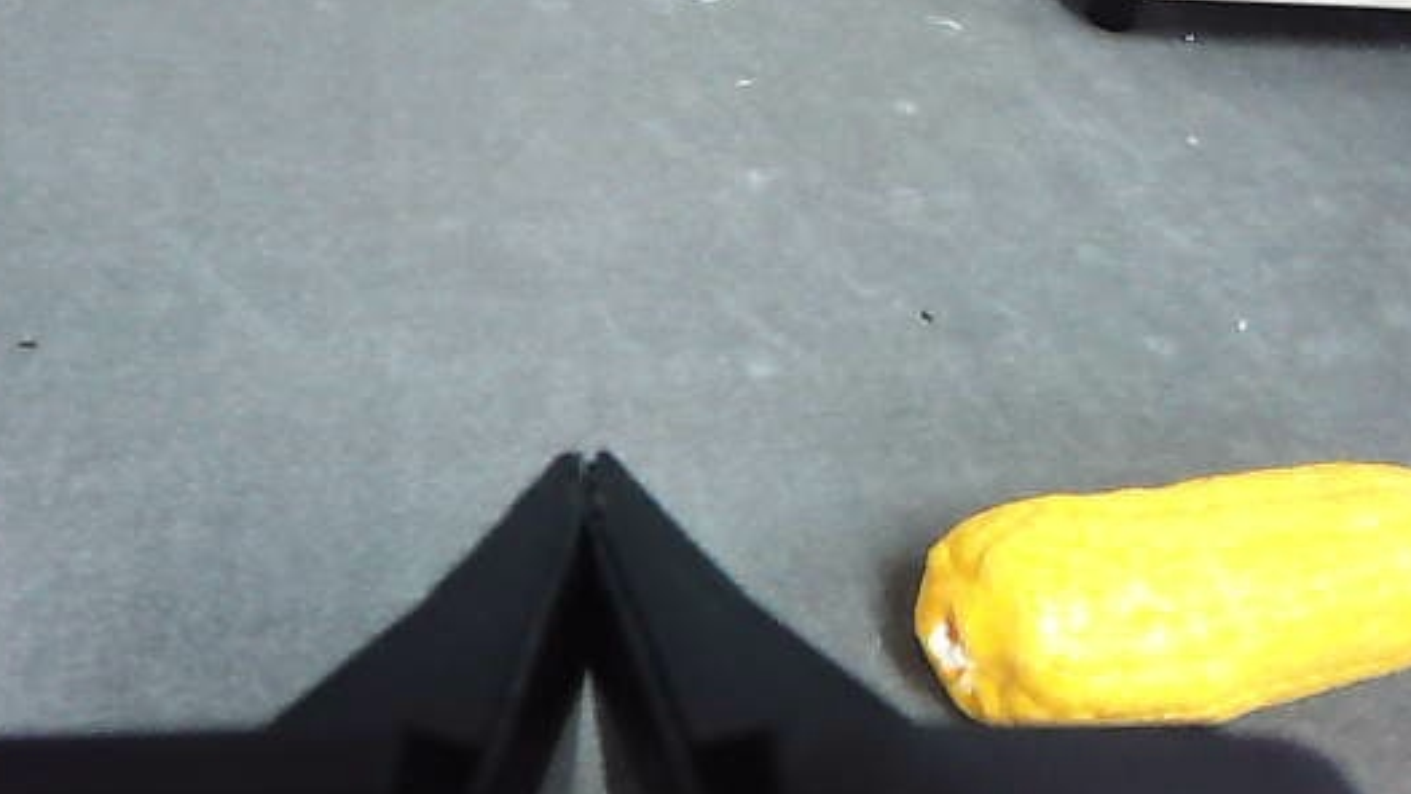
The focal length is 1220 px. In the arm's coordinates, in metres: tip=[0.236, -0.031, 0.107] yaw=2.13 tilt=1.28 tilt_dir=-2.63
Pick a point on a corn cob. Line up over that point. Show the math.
Corn cob: at (1195, 596)
Where the gripper would land: below the image
Gap right in the image ~ 0.113 m
Gap up in the image ~ 0.049 m
Image right, in the arm's axes = (cos(yaw), sin(yaw)) = (cos(2.13), sin(2.13)) = (-0.531, 0.848)
Image up, in the arm's axes = (-sin(yaw), cos(yaw)) = (-0.848, -0.531)
Move = gap right * image right + gap up * image up = 0.113 * (-0.531, 0.848) + 0.049 * (-0.848, -0.531) = (-0.102, 0.070) m
New position = tip + move = (0.236, -0.031) + (-0.102, 0.070) = (0.134, 0.039) m
Length of the move = sqrt((-0.102)**2 + 0.070**2) = 0.124 m
Lined up already (within 0.02 m)? 0.124 >= 0.02, so no
